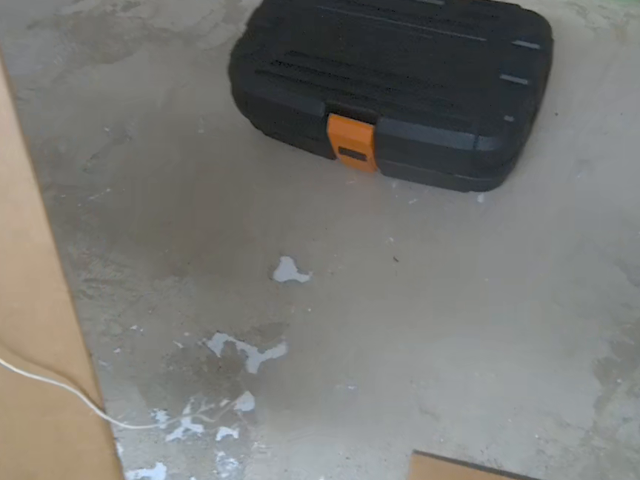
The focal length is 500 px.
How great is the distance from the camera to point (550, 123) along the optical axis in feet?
1.369

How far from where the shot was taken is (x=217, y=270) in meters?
0.420

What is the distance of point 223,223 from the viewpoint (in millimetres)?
439

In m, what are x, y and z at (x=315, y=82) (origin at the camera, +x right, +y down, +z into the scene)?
(-0.002, -0.115, 0.396)

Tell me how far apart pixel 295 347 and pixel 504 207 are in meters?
0.195

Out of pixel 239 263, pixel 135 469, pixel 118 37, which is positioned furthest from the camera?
pixel 118 37

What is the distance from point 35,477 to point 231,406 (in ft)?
0.628

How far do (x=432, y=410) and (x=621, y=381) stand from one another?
12.9 cm

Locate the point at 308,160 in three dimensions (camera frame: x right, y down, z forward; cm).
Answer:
(-0.8, -6.6, 44.9)

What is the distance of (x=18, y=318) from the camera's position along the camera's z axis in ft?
0.538

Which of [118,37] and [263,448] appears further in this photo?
[118,37]

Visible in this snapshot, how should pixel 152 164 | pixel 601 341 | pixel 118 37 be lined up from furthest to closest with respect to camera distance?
pixel 118 37 → pixel 152 164 → pixel 601 341

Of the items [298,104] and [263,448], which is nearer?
[263,448]

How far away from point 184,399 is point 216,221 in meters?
0.140

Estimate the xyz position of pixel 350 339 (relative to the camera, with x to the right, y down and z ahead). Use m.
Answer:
(0.025, 0.070, 0.373)

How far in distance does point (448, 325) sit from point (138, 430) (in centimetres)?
24.0

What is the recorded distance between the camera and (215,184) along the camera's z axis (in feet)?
1.500

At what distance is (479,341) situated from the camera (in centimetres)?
35.4

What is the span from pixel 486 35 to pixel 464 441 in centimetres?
28.2

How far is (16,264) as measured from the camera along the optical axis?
15.8 centimetres

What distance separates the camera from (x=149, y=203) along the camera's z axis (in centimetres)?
46.3

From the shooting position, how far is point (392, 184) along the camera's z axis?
42.2cm

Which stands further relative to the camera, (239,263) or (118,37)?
(118,37)
